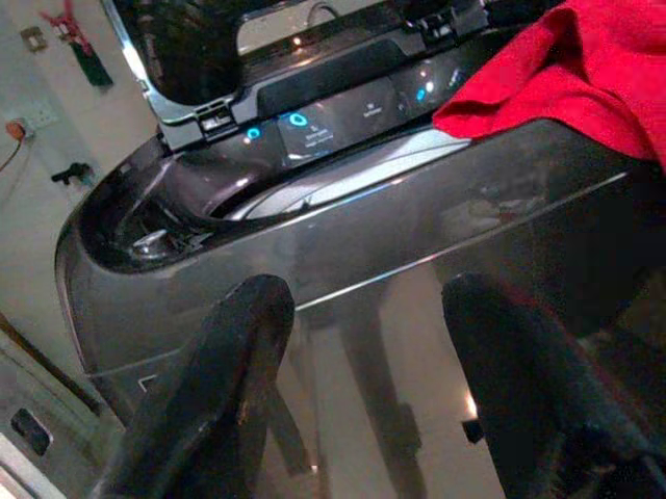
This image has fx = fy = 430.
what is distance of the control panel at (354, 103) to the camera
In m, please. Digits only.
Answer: 0.634
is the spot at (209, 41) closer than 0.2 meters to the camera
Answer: no
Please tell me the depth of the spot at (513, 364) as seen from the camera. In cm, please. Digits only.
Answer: 7.0
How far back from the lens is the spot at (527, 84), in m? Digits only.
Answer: 0.260
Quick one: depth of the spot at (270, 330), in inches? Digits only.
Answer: 3.2
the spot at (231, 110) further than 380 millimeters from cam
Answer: yes
